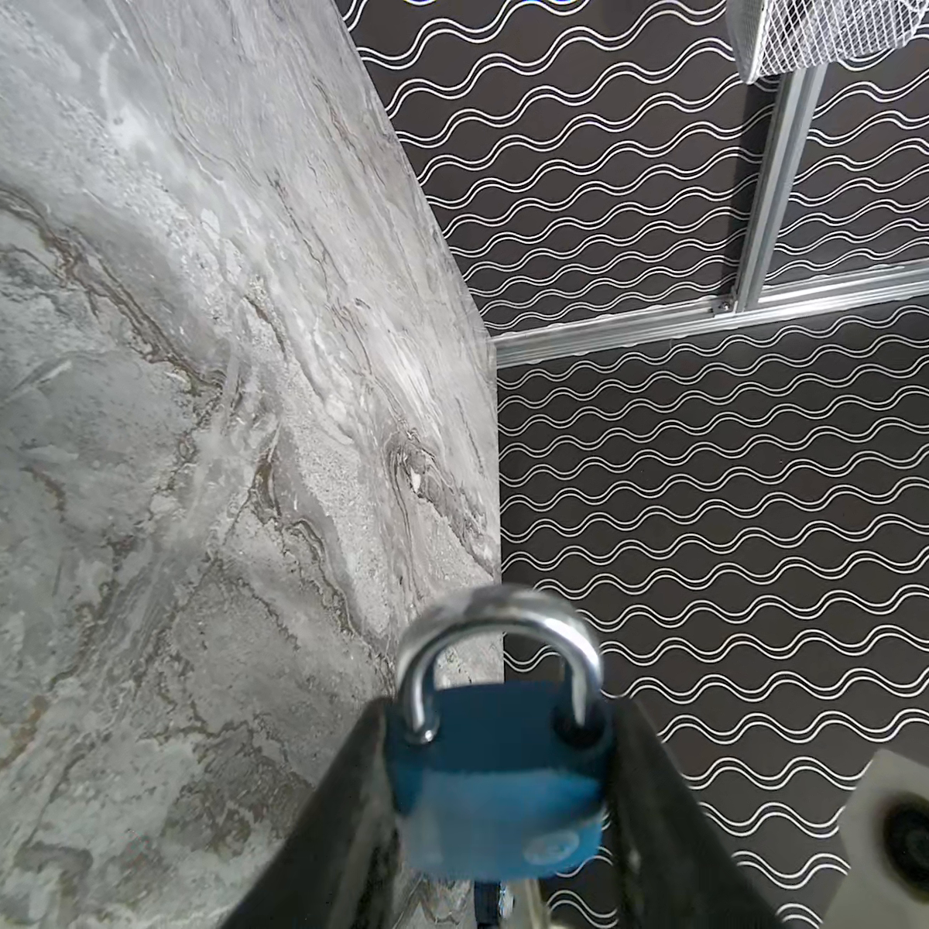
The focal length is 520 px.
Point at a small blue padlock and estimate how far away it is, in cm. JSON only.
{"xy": [498, 752], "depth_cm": 8.4}
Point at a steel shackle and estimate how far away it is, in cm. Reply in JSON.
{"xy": [502, 608], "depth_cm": 8.0}
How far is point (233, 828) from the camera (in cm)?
21.8
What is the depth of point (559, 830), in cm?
8.7
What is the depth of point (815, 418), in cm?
72.6
